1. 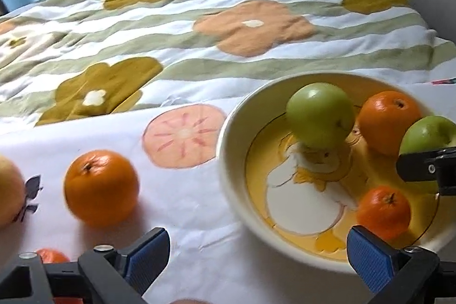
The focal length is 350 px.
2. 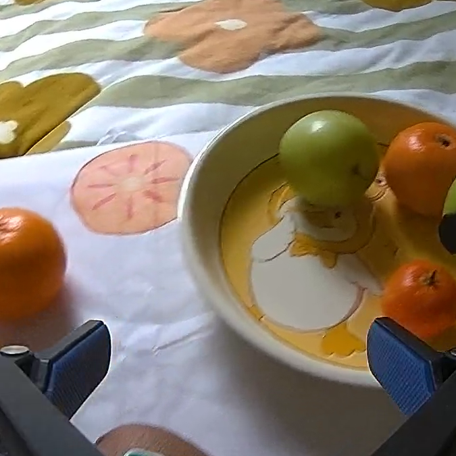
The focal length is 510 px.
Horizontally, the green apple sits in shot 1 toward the right.
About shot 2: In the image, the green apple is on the right.
